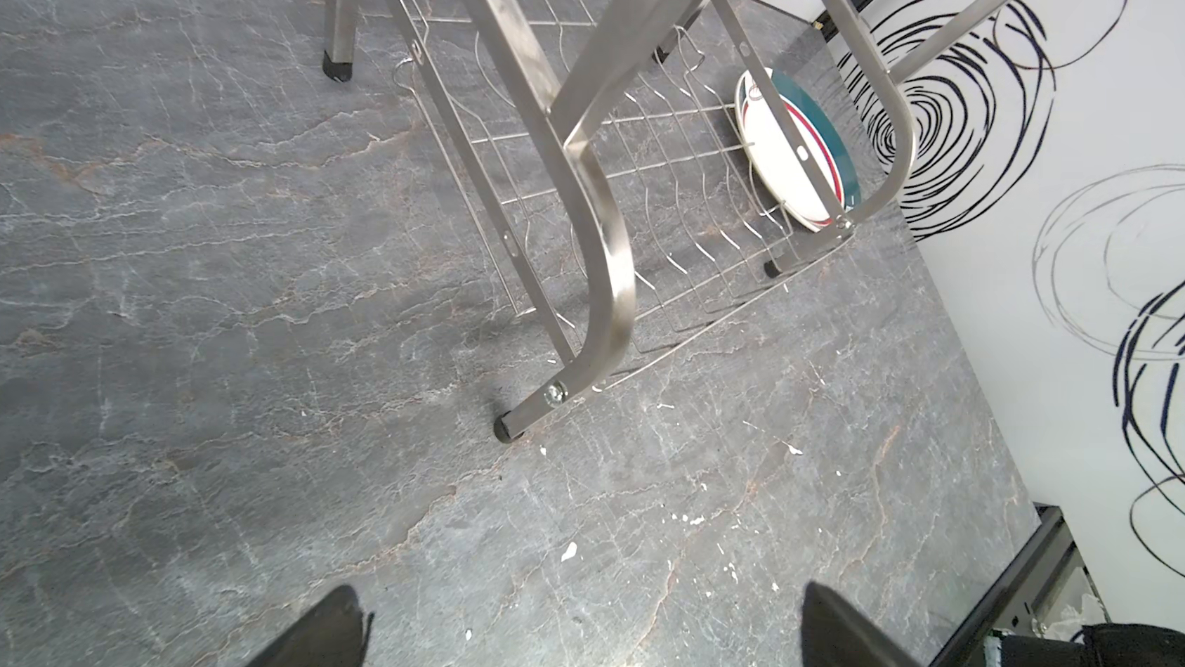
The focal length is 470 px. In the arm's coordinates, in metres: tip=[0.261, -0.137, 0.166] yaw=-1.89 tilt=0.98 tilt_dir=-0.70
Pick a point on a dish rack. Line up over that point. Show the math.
Dish rack: at (572, 88)
Where the gripper would land: (411, 582)
Gap right in the picture ≈ -0.006 m, after correcting for the viewing angle (in raw pixels, the point is right of the landing spot)
Gap up in the picture ≈ 0.127 m
Picture right, in the arm's axes = (cos(yaw), sin(yaw)) = (cos(-1.89), sin(-1.89)) = (-0.314, -0.949)
Picture up, in the arm's axes = (-sin(yaw), cos(yaw)) = (0.949, -0.314)
Move = gap right × picture right + gap up × picture up = -0.006 × (-0.314, -0.949) + 0.127 × (0.949, -0.314) = (0.122, -0.034) m
Goal = tip + move = (0.261, -0.137) + (0.122, -0.034) = (0.383, -0.171) m
Distance to move = √(0.122² + (-0.034)²) = 0.127 m
Lined up before the move (within 0.02 m)? 0.127 ≥ 0.02, so no
